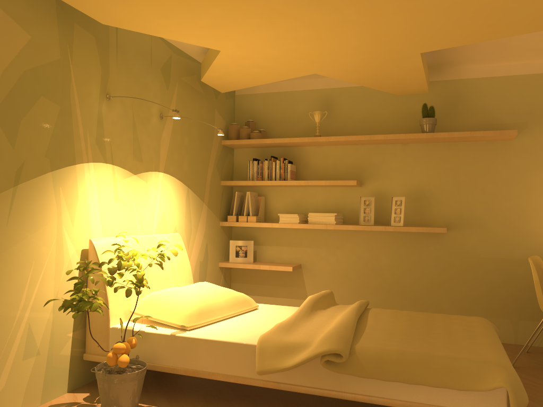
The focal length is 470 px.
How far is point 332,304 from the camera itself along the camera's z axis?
332cm

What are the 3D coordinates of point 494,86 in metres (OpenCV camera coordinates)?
(1.94, -1.02, 4.10)

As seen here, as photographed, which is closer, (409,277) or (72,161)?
(72,161)

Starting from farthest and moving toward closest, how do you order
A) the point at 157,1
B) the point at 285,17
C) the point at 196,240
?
the point at 196,240 → the point at 285,17 → the point at 157,1

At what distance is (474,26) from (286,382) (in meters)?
2.22

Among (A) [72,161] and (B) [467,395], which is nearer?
(B) [467,395]

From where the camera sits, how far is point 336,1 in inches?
94.6

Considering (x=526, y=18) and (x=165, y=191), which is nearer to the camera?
(x=526, y=18)

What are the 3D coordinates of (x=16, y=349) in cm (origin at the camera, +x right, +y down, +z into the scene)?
(-130, 74, 239)

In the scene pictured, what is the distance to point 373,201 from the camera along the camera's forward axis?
168 inches

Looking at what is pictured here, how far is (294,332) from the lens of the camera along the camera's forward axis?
2548 millimetres

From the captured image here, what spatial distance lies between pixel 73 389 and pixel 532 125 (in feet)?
13.1

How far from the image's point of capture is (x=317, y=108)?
462 cm

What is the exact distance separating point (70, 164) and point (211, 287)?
1.20 m

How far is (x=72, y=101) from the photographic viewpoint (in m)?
2.74

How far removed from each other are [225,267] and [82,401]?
225 centimetres

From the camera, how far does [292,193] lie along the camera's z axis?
4682mm

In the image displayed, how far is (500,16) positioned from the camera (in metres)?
2.54

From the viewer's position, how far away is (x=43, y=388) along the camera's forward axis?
2562mm

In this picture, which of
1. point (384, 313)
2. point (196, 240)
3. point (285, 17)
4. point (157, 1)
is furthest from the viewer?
point (196, 240)

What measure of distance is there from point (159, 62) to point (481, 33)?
7.36 feet

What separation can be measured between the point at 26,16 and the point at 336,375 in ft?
7.88

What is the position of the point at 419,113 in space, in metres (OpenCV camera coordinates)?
(1.36, -0.82, 4.30)
